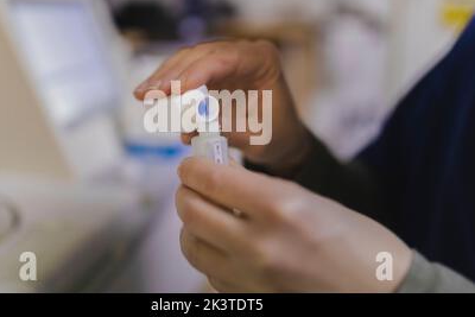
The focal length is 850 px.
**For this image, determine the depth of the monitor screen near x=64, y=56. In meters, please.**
approx. 1.092 meters

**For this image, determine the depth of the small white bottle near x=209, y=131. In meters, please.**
approx. 0.567 meters

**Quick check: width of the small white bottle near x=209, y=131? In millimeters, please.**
approx. 20 millimeters

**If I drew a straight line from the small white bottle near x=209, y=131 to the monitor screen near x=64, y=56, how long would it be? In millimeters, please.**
approx. 565 millimeters

